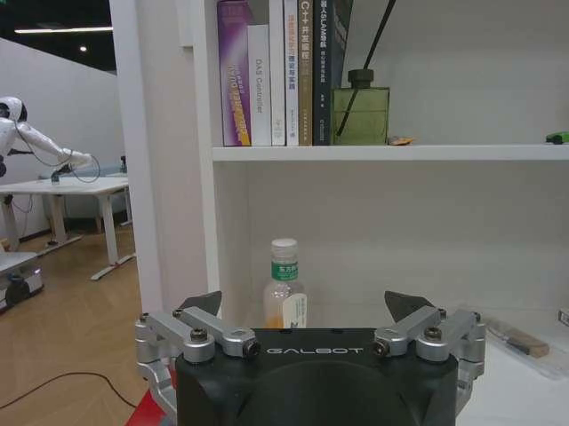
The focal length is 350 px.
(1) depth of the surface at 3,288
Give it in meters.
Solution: 2.275 meters.
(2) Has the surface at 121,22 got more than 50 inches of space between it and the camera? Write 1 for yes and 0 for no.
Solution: 0
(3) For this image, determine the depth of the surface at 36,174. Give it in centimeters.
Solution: 385.8 centimeters.
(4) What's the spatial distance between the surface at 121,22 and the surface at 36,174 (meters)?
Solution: 4.021 meters.
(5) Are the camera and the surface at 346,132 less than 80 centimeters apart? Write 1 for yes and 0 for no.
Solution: 1
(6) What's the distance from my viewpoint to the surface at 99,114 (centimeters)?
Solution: 474.8 centimeters.
